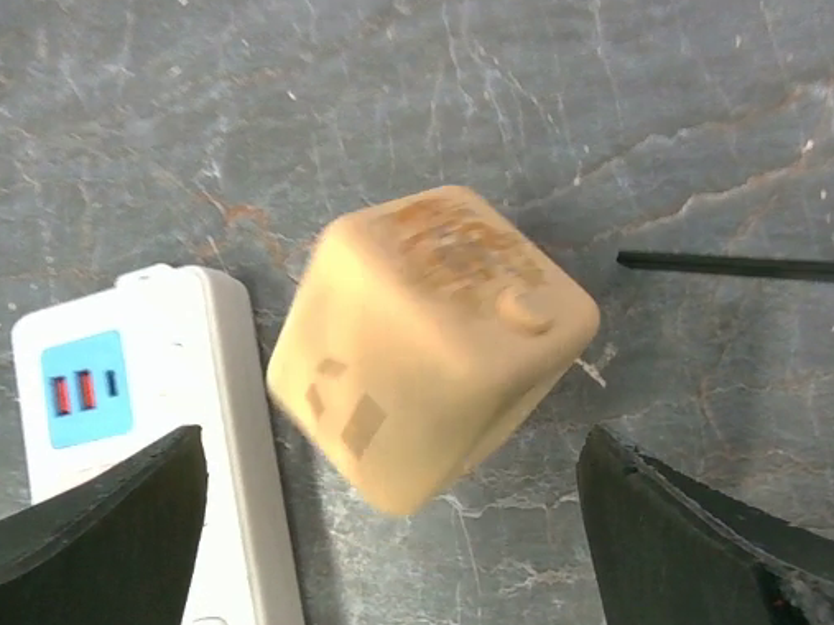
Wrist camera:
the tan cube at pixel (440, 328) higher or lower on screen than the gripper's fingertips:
higher
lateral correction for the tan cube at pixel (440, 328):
10 millimeters right
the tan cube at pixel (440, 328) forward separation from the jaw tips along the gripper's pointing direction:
18 millimeters
